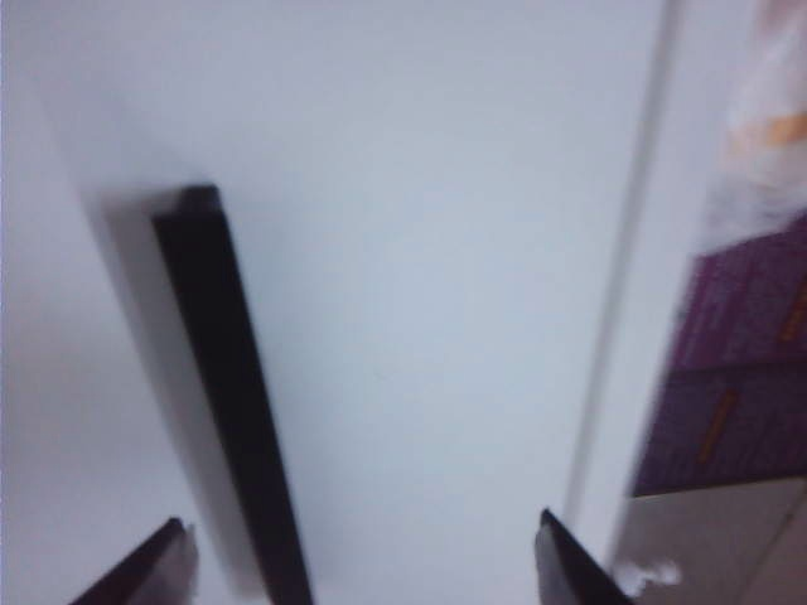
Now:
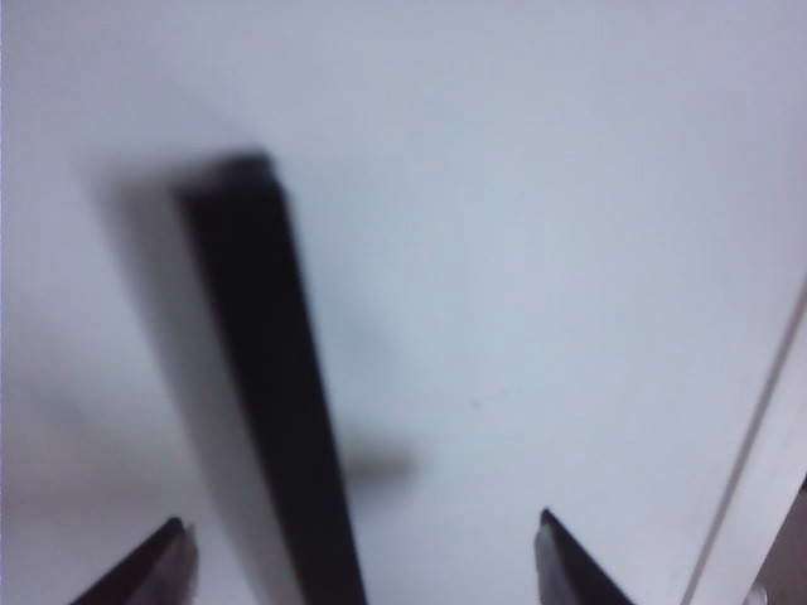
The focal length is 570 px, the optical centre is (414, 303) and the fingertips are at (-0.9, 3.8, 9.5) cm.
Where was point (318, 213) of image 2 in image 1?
[249, 224]
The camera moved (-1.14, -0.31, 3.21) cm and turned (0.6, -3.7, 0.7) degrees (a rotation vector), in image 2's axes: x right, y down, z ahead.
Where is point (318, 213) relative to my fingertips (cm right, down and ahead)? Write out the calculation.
Match in image 1: (249, 224)
Lens distortion: small
With the camera's turn undone = (249, 224) rotated by (-0.6, 3.7, -0.7) degrees = (288, 233)
Parallax in x = 288 − 318 = -30 px
Pixels from centre = 288 − 414 = -126 px
Depth = (focal length × move right − pixels from centre × move ahead) / parallax = (570 × (-1.14) − (-126) × 3.21) / (-30) = (-649.8 − (-404.46)) / (-30) = -245.34 / (-30) = 8.2 cm
Right of the camera = (x − centre x) × depth / focal length = (318 − 414) × 8.2 / 570 = -1.4 cm
Down from the camera = (y − centre y) × depth / focal length = (213 − 303) × 8.2 / 570 = -1.3 cm
Offset = (right, down, depth) − fingertips = (-1.4, -1.3, 8.2) − (-0.9, 3.8, 9.5) = (-0.5, -5.1, -1.3) cm
Would closing now pinch that exact spot? no
